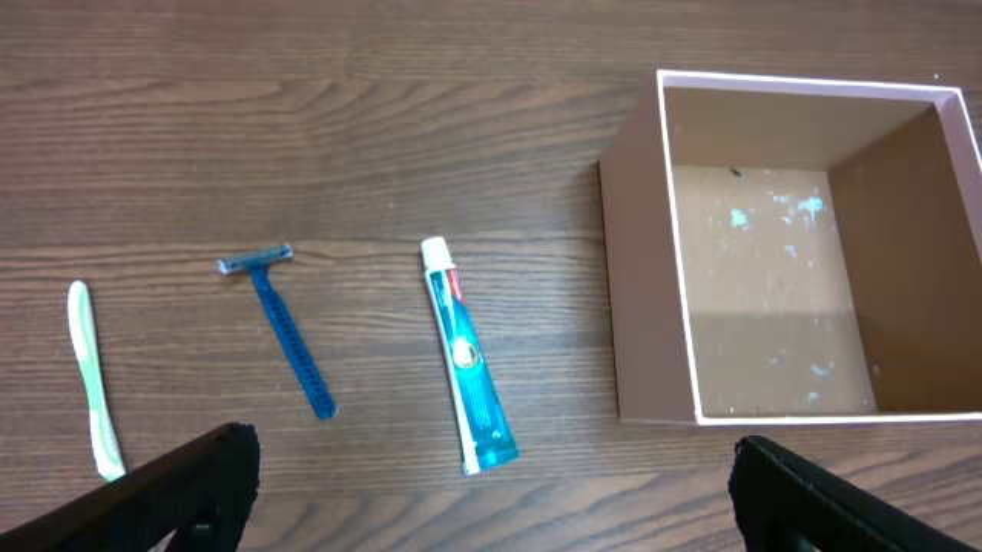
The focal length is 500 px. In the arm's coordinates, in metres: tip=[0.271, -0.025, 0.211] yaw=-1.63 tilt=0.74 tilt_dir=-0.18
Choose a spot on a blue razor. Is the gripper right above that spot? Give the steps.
Blue razor: at (253, 261)
Going straight down, the gripper lands at: (449, 430)
Error right in the image ~ -0.123 m
Error up in the image ~ 0.098 m
Image right, in the arm's axes = (cos(yaw), sin(yaw)) = (cos(-1.63), sin(-1.63)) = (-0.059, -0.998)
Image up, in the arm's axes = (-sin(yaw), cos(yaw)) = (0.998, -0.059)
Move = error right * image right + error up * image up = -0.123 * (-0.059, -0.998) + 0.098 * (0.998, -0.059) = (0.105, 0.117) m
Target = tip + move = (0.271, -0.025) + (0.105, 0.117) = (0.376, 0.092) m
Length of the move = sqrt(0.105**2 + 0.117**2) = 0.157 m
Lined up (within 0.02 m)? 0.157 >= 0.02, so no
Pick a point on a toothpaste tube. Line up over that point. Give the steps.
Toothpaste tube: at (488, 445)
Going straight down, the gripper lands at: (449, 430)
Error right in the image ~ 0.024 m
Error up in the image ~ -0.009 m
Image right, in the arm's axes = (cos(yaw), sin(yaw)) = (cos(-1.63), sin(-1.63)) = (-0.059, -0.998)
Image up, in the arm's axes = (-sin(yaw), cos(yaw)) = (0.998, -0.059)
Move = error right * image right + error up * image up = 0.024 * (-0.059, -0.998) + (-0.009) * (0.998, -0.059) = (-0.010, -0.023) m
Target = tip + move = (0.271, -0.025) + (-0.010, -0.023) = (0.261, -0.048) m
Length of the move = sqrt((-0.010)**2 + (-0.023)**2) = 0.025 m
Lined up before moving (within 0.02 m)? 0.025 >= 0.02, so no
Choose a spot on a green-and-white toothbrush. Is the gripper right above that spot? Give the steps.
Green-and-white toothbrush: at (80, 293)
Going straight down, the gripper lands at: (449, 430)
Error right in the image ~ -0.224 m
Error up in the image ~ 0.076 m
Image right, in the arm's axes = (cos(yaw), sin(yaw)) = (cos(-1.63), sin(-1.63)) = (-0.059, -0.998)
Image up, in the arm's axes = (-sin(yaw), cos(yaw)) = (0.998, -0.059)
Move = error right * image right + error up * image up = -0.224 * (-0.059, -0.998) + 0.076 * (0.998, -0.059) = (0.089, 0.219) m
Target = tip + move = (0.271, -0.025) + (0.089, 0.219) = (0.360, 0.194) m
Length of the move = sqrt(0.089**2 + 0.219**2) = 0.236 m
Lined up (within 0.02 m)? 0.236 >= 0.02, so no
